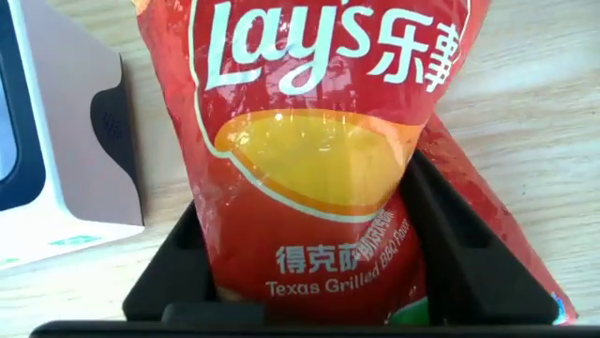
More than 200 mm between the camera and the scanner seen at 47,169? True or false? false
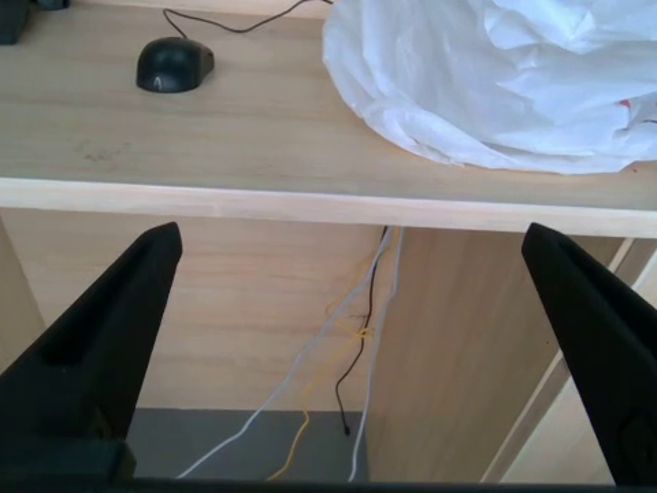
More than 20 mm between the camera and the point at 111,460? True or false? true
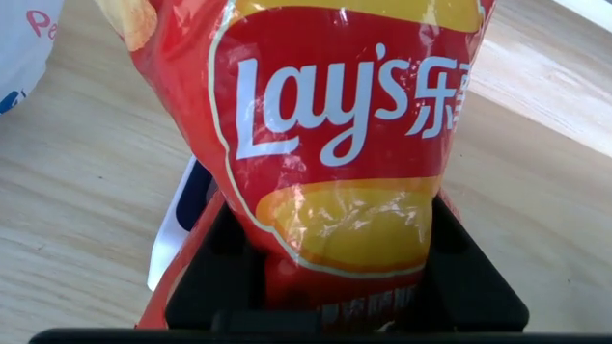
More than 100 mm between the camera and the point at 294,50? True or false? false
